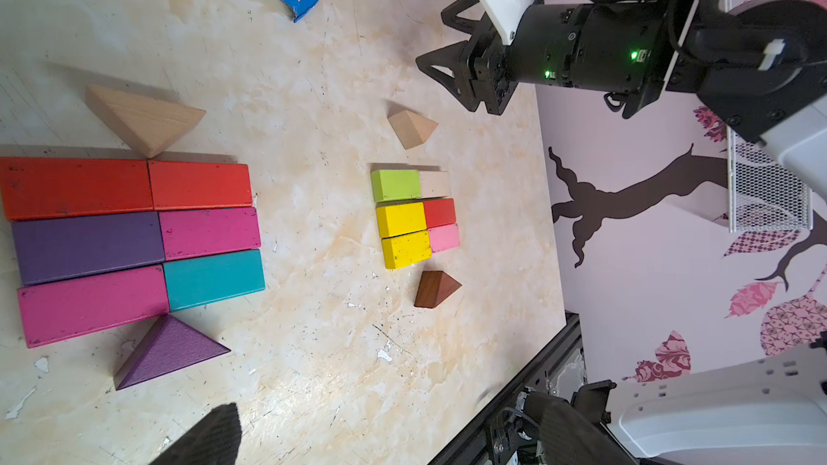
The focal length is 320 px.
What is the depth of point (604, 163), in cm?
66.1
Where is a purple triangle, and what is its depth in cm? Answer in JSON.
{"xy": [169, 349], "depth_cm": 18.3}
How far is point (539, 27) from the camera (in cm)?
26.4
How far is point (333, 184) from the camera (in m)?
0.30
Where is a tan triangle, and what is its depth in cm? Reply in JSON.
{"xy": [146, 116], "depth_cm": 18.2}
